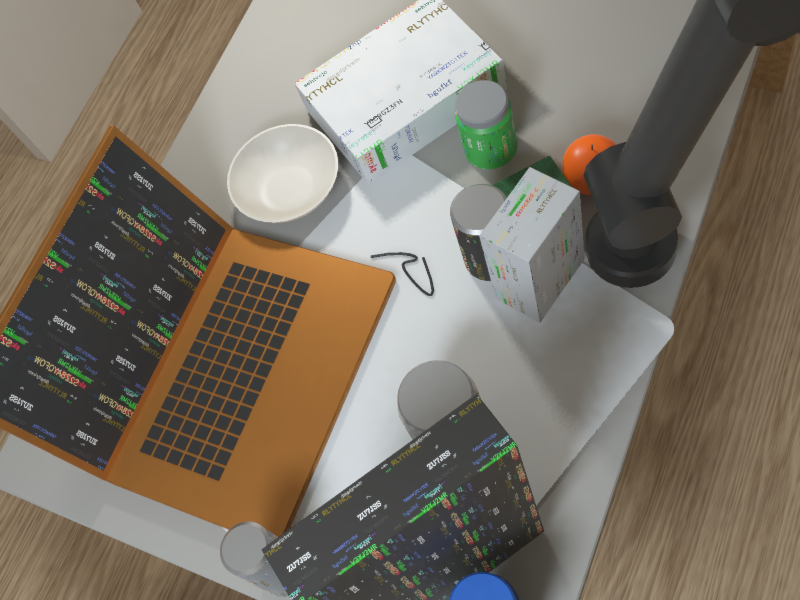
### Looking at this photo, what's the depth of the box located at (398,86)? (Unit: metres) Leave out the unit.
1.27

### The spot at pixel (550,490) — depth? (Unit: metres) Leave out the unit.
1.07

### Give me the depth of the spot at pixel (527,125). (Unit: metres) Leave out the unit.
1.28

### camera distance: the jar located at (486,124) less than the spot at pixel (617,168)? Write 1 for yes and 0 for no.
0

### Need depth of the spot at pixel (254,281) from the camera. (Unit: metres) Leave out the unit.
1.24

### Please report the distance between the lens and the spot at pixel (29,240). (Unit: metres) Leave out the unit.
2.29

